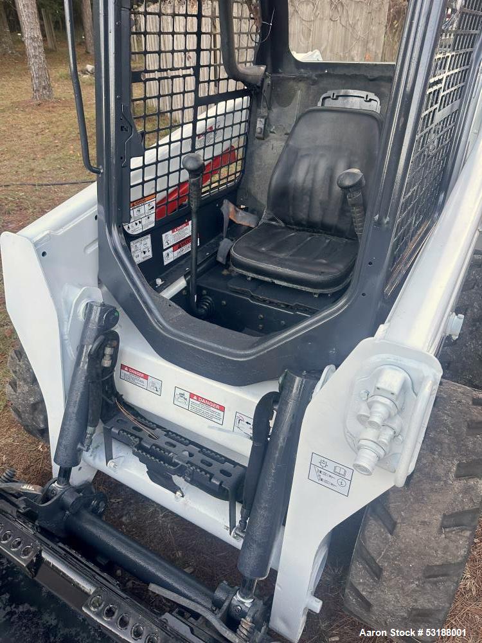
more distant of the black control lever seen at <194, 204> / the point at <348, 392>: the black control lever seen at <194, 204>
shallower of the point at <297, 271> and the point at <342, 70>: the point at <297, 271>
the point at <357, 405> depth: 1.78 meters
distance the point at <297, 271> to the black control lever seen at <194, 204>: 0.41 meters
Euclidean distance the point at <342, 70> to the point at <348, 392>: 1.60 meters
